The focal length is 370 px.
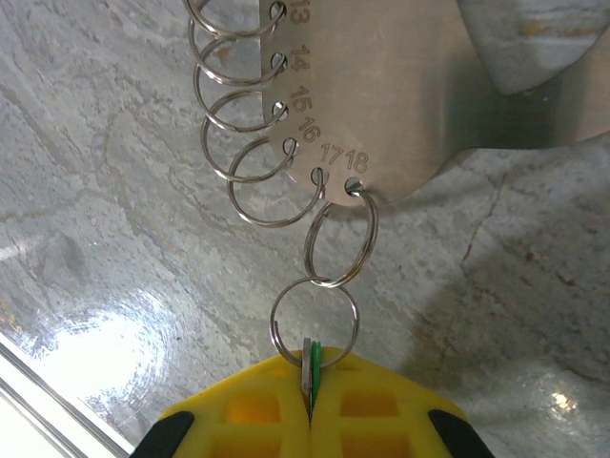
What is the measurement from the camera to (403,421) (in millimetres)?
61

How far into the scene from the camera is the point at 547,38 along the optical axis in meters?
0.06

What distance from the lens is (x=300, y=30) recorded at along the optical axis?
0.08 meters

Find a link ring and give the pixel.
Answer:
[340, 239]

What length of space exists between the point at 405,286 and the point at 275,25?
6.7 centimetres

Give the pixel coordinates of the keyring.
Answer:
[315,320]

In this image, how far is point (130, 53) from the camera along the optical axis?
106mm

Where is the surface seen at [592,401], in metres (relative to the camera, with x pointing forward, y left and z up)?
(0.076, -0.059, -0.035)

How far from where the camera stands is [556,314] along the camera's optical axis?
0.245 feet

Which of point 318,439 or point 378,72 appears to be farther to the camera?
point 378,72

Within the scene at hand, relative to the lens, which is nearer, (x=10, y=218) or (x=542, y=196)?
(x=542, y=196)

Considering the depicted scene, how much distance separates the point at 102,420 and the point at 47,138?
13.0 centimetres

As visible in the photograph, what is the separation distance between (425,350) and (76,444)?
0.20 metres

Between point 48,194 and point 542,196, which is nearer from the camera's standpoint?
point 542,196

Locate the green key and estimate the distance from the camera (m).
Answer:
(315,363), 0.081 m

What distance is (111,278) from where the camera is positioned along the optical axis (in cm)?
13.9

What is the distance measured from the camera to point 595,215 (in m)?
0.07

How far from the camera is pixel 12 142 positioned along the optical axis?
0.474ft

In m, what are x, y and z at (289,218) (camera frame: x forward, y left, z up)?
(0.097, 0.004, 0.003)

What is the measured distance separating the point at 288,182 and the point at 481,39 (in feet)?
0.17
